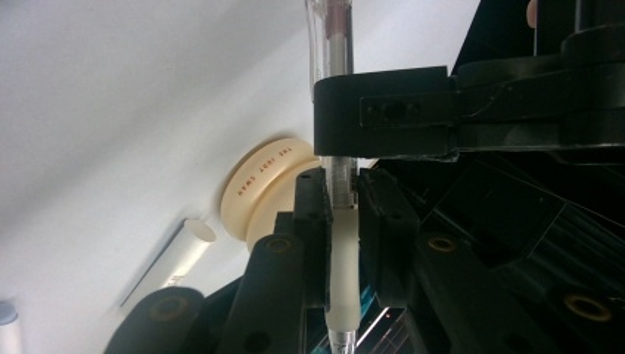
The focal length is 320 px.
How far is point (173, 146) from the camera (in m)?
0.186
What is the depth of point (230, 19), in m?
0.162
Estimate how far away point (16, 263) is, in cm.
15.7
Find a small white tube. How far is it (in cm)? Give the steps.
Location: (173, 266)
Edge pixels: (155, 261), (181, 280)
Apparent size = sqrt((181 - 155)**2 + (280 - 261)**2) = 32 px
Actual size ~ 2.4 cm
Depth = focal length * actual size / apparent size = 320 * 2.4 / 32 = 24.0 cm
